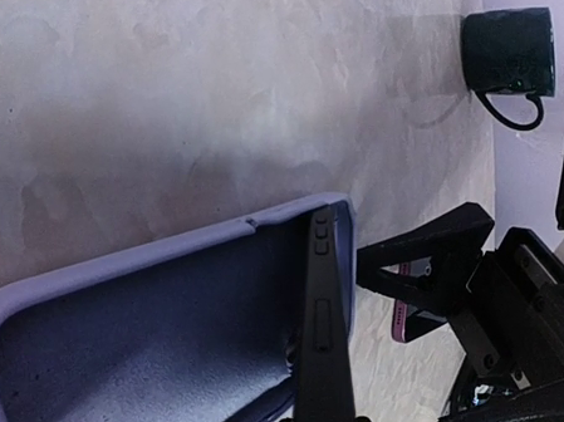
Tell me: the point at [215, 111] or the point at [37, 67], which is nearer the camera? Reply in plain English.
Looks like the point at [37, 67].

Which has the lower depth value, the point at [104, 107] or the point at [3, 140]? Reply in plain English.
the point at [3, 140]

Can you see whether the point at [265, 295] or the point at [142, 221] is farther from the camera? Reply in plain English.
I'd go with the point at [265, 295].

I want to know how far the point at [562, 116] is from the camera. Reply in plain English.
The point at [562, 116] sits about 52.1 centimeters away.

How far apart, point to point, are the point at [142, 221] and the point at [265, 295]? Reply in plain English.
Just about 5.1 centimeters.

